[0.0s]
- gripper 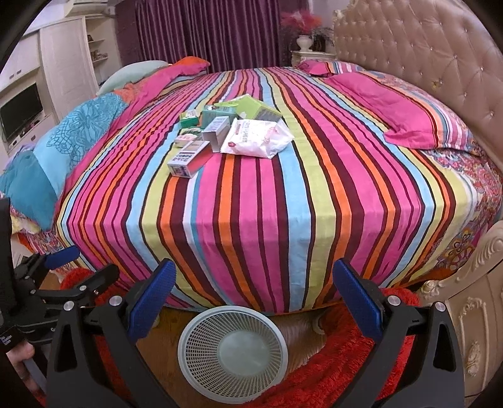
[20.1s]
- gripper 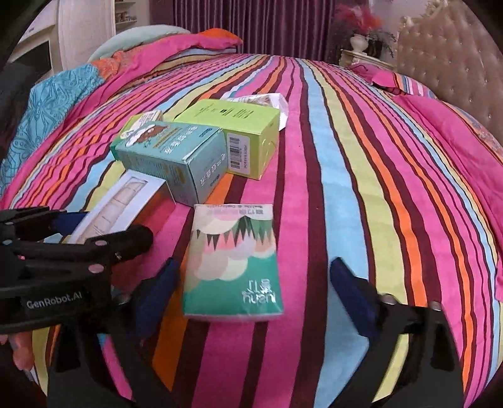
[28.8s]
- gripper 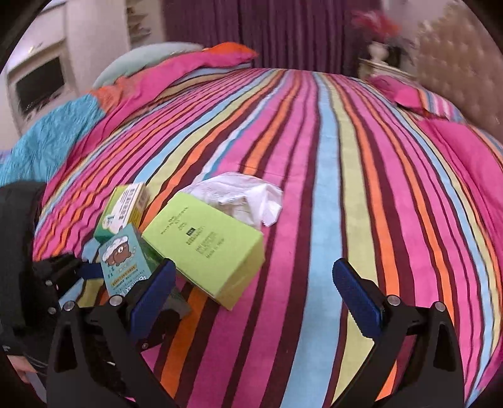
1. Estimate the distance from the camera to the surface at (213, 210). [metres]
0.148 m.
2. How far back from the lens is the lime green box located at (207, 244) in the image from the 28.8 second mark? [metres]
Roughly 0.128 m.
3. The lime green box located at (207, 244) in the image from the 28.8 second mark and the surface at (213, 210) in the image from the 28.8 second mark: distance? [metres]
Just about 0.031 m.
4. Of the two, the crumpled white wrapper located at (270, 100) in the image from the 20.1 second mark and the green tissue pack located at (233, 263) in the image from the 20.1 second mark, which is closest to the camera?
Looks like the green tissue pack.
